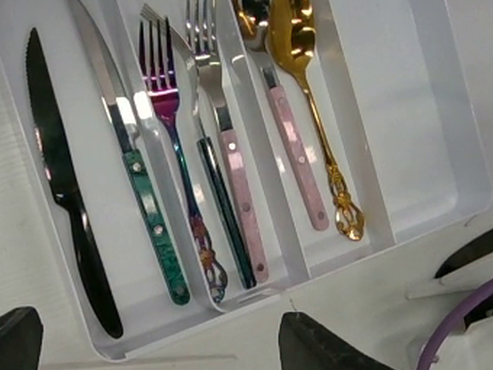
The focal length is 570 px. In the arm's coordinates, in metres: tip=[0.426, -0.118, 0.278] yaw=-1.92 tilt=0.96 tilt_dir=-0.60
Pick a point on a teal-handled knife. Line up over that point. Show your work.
Teal-handled knife: pixel (118, 102)
Where the gripper would land: (50, 293)
Gap right in the image ≈ 0.043 m
Gap up in the image ≈ 0.133 m
Image right, in the arm's axes = (cos(yaw), sin(yaw)) = (cos(-1.92), sin(-1.92)) = (-0.342, -0.940)
Image up, in the arm's axes = (-sin(yaw), cos(yaw)) = (0.940, -0.342)
Move = gap right × image right + gap up × image up = 0.043 × (-0.342, -0.940) + 0.133 × (0.940, -0.342) = (0.110, -0.086) m
Goal = tip + move = (0.426, -0.118) + (0.110, -0.086) = (0.536, -0.204) m
Length of the move = √(0.110² + (-0.086)²) = 0.140 m
Already lined up (within 0.02 m)? 0.140 ≥ 0.02, so no
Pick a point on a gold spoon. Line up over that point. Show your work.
Gold spoon: pixel (292, 31)
Where the gripper would land: (50, 293)
Gap right in the image ≈ 0.166 m
Gap up in the image ≈ 0.190 m
Image right, in the arm's axes = (cos(yaw), sin(yaw)) = (cos(-1.92), sin(-1.92)) = (-0.342, -0.940)
Image up, in the arm's axes = (-sin(yaw), cos(yaw)) = (0.940, -0.342)
Move = gap right × image right + gap up × image up = 0.166 × (-0.342, -0.940) + 0.190 × (0.940, -0.342) = (0.122, -0.221) m
Goal = tip + move = (0.426, -0.118) + (0.122, -0.221) = (0.548, -0.339) m
Length of the move = √(0.122² + (-0.221)²) = 0.252 m
Already lined up (within 0.02 m)? 0.252 ≥ 0.02, so no
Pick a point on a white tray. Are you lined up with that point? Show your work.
White tray: pixel (384, 70)
Where the gripper would land: (50, 293)
Gap right in the image ≈ 0.266 m
Gap up in the image ≈ 0.182 m
Image right, in the arm's axes = (cos(yaw), sin(yaw)) = (cos(-1.92), sin(-1.92)) = (-0.342, -0.940)
Image up, in the arm's axes = (-sin(yaw), cos(yaw)) = (0.940, -0.342)
Move = gap right × image right + gap up × image up = 0.266 × (-0.342, -0.940) + 0.182 × (0.940, -0.342) = (0.080, -0.312) m
Goal = tip + move = (0.426, -0.118) + (0.080, -0.312) = (0.506, -0.430) m
Length of the move = √(0.080² + (-0.312)²) = 0.322 m
Lined up (within 0.02 m)? 0.322 ≥ 0.02, so no
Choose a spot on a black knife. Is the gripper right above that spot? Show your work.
Black knife: pixel (47, 116)
Where the gripper would land: (50, 293)
Gap right in the image ≈ -0.005 m
Gap up in the image ≈ 0.118 m
Image right, in the arm's axes = (cos(yaw), sin(yaw)) = (cos(-1.92), sin(-1.92)) = (-0.342, -0.940)
Image up, in the arm's axes = (-sin(yaw), cos(yaw)) = (0.940, -0.342)
Move = gap right × image right + gap up × image up = -0.005 × (-0.342, -0.940) + 0.118 × (0.940, -0.342) = (0.113, -0.036) m
Goal = tip + move = (0.426, -0.118) + (0.113, -0.036) = (0.539, -0.154) m
Length of the move = √(0.113² + (-0.036)²) = 0.119 m
Lined up (within 0.02 m)? 0.119 ≥ 0.02, so no
